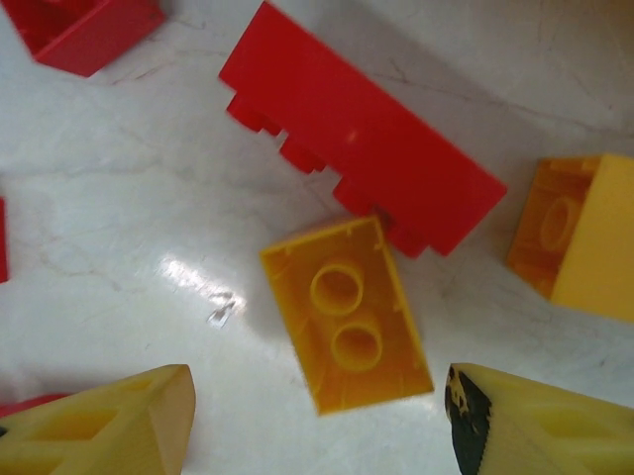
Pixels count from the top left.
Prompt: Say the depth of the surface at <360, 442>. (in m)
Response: Roughly 0.13 m

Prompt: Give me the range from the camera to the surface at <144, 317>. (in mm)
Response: Roughly 135 mm

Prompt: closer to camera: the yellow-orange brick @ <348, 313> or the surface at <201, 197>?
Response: The yellow-orange brick @ <348, 313>

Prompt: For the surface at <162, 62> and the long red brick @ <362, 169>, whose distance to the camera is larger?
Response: The surface at <162, 62>

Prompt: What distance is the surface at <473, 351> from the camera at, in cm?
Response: Roughly 12 cm

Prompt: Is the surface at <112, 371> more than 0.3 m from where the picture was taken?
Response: No

